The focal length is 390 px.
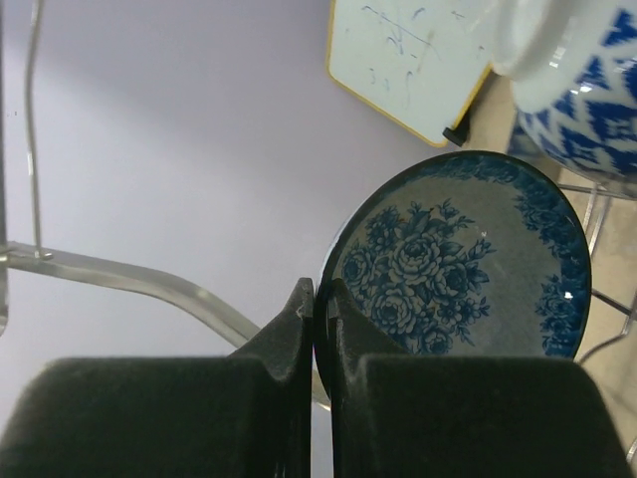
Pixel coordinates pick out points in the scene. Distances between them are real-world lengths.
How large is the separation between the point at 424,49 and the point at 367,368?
49.0cm

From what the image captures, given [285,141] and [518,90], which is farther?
[285,141]

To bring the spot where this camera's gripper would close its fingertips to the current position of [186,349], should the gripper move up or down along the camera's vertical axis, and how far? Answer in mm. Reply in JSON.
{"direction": "down", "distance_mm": 166}

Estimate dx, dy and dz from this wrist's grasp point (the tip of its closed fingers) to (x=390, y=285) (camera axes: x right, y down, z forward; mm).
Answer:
(27, 1, 8)

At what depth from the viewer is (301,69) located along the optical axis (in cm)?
59.6

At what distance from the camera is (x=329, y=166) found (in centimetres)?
61.8

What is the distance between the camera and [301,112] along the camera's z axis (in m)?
0.61

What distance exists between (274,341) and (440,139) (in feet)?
1.68

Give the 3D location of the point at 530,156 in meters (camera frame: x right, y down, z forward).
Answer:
(0.104, -0.044, 0.197)

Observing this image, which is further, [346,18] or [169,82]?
[169,82]

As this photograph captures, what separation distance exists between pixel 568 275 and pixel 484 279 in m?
0.04

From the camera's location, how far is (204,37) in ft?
1.96

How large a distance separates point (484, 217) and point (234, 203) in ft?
1.74

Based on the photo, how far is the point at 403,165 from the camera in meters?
0.61

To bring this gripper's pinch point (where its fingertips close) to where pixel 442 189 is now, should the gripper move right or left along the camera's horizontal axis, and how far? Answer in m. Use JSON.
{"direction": "right", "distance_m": 0.046}

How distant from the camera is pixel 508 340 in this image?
0.17 metres

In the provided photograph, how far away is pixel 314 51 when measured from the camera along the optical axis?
0.59 metres

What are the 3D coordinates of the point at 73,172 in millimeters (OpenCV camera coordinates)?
(-421, -119, 645)

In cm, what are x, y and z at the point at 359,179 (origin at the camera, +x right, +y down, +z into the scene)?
(5.5, -10.2, 61.7)

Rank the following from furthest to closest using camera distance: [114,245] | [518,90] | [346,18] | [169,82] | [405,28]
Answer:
[114,245]
[169,82]
[346,18]
[405,28]
[518,90]

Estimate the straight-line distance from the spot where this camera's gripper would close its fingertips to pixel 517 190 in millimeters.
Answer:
85

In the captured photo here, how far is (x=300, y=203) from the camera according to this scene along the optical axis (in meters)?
0.63

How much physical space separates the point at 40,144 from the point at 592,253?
0.77m

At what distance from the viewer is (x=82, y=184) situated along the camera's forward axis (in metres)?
0.65

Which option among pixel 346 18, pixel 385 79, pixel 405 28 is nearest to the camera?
pixel 405 28

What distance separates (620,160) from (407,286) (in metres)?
0.08

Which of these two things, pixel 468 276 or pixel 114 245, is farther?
pixel 114 245
